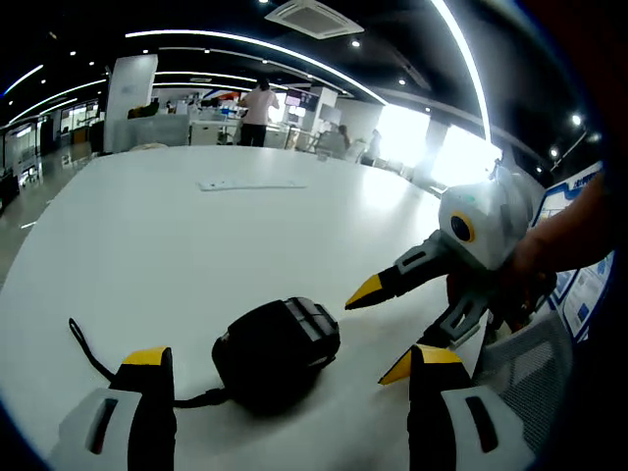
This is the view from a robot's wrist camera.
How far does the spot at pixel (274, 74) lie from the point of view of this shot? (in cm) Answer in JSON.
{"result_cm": 473.2}

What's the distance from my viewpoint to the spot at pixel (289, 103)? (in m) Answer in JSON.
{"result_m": 3.074}

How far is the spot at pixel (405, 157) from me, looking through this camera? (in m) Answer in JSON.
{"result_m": 4.374}

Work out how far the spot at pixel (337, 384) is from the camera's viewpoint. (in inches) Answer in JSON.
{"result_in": 6.4}

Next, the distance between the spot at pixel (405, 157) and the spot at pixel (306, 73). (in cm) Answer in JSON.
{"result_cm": 342.8}

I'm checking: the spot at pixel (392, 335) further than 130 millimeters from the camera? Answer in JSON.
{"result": true}

